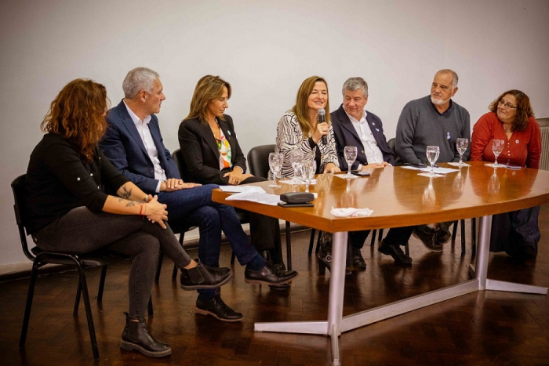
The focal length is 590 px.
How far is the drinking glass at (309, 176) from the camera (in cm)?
325.6
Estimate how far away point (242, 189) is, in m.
3.13
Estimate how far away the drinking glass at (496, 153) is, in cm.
437.5
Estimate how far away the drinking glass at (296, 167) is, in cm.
337.3
